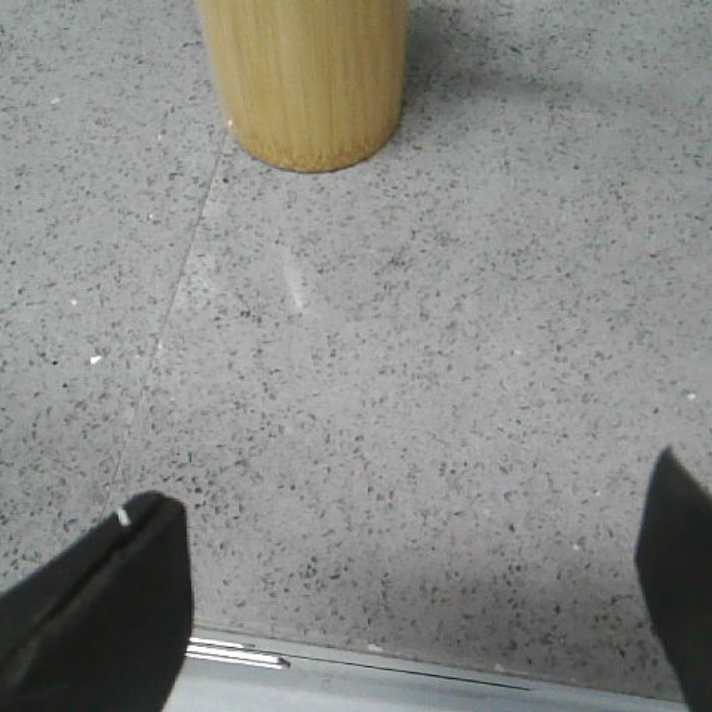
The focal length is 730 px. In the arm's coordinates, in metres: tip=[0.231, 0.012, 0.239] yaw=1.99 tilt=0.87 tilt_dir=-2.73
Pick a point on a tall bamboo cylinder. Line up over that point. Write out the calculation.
Tall bamboo cylinder: at (309, 70)
Where the gripper would land: (409, 644)
Gap right in the picture ≈ -0.033 m
Gap up in the picture ≈ 0.186 m
Picture right, in the arm's axes = (cos(yaw), sin(yaw)) = (cos(1.99), sin(1.99)) = (-0.407, 0.913)
Picture up, in the arm's axes = (-sin(yaw), cos(yaw)) = (-0.913, -0.407)
Move = gap right × picture right + gap up × picture up = -0.033 × (-0.407, 0.913) + 0.186 × (-0.913, -0.407) = (-0.156, -0.106) m
Target = tip + move = (0.231, 0.012) + (-0.156, -0.106) = (0.075, -0.094) m
Length of the move = √((-0.156)² + (-0.106)²) = 0.189 m
Lined up before moving (within 0.02 m)? 0.189 ≥ 0.02, so no
